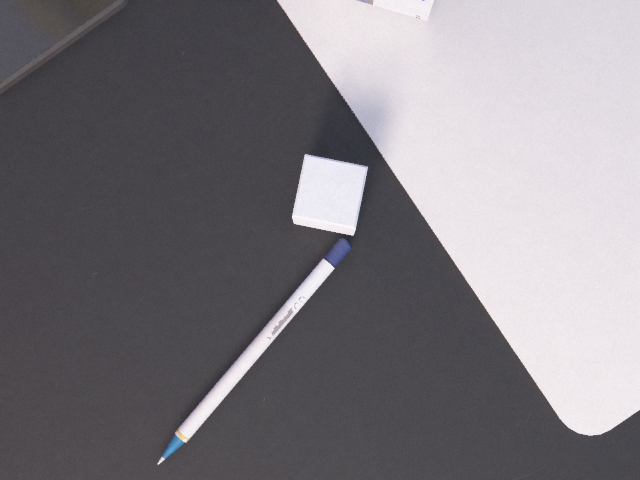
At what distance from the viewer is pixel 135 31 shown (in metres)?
0.418

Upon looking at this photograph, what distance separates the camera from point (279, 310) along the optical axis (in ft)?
1.312

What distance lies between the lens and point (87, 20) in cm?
41.0

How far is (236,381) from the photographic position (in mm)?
396

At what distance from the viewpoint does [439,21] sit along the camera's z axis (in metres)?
0.416

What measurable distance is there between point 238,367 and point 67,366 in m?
0.080

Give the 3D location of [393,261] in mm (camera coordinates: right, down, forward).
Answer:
(34, 10, 407)

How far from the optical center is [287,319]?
39.8 centimetres

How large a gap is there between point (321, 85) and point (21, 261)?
163mm

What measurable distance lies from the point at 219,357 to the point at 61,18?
0.176 m

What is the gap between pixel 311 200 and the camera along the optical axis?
0.381m

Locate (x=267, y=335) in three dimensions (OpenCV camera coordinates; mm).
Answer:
(-24, 43, 397)

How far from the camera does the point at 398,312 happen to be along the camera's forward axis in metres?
0.405

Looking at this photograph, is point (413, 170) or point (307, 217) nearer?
point (307, 217)

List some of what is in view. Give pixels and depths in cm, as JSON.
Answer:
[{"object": "pen", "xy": [257, 346], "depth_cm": 39.6}]

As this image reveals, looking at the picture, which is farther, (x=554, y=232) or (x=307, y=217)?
(x=554, y=232)

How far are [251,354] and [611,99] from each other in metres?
0.207
